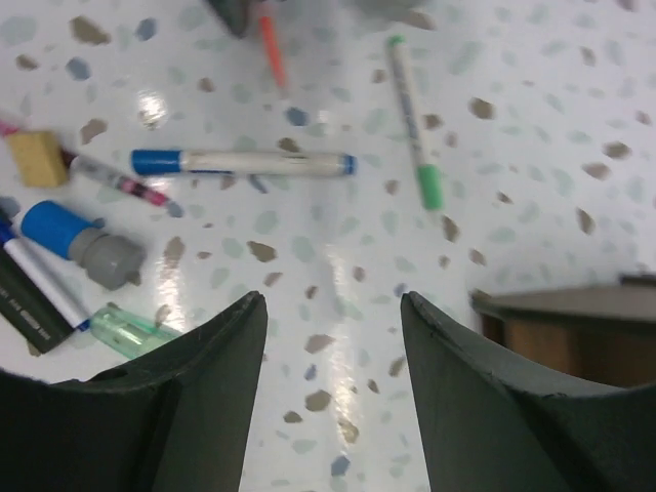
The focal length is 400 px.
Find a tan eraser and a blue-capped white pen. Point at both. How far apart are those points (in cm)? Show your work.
Tan eraser: pixel (35, 149), depth ~ 23.7 cm
Blue-capped white pen: pixel (35, 271), depth ~ 25.5 cm
Gap across the image ~ 7.5 cm
Depth gap = 25.5 - 23.7 = 1.8 cm
Straight-line distance = sqrt(gap across the image**2 + depth gap**2) = sqrt(7.5**2 + 1.8**2) = 7.7 cm
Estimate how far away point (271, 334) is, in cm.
27.7
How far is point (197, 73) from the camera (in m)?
0.271
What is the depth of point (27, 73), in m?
0.258
